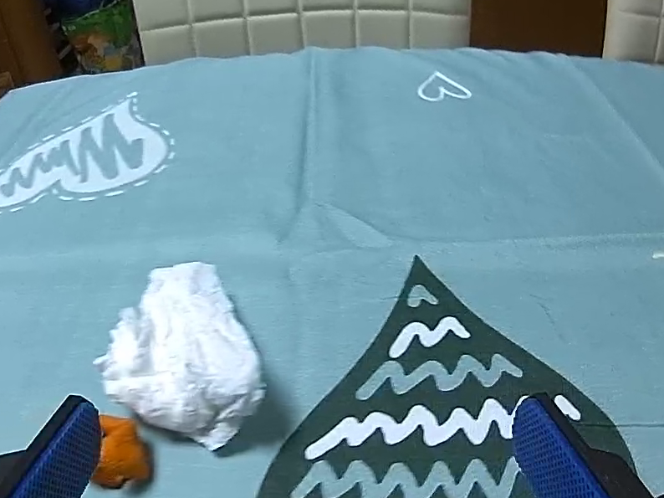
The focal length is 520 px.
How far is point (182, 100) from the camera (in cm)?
41.6
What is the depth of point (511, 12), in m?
1.597
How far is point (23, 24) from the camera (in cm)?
179.1
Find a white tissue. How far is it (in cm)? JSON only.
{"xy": [179, 362], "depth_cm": 19.0}
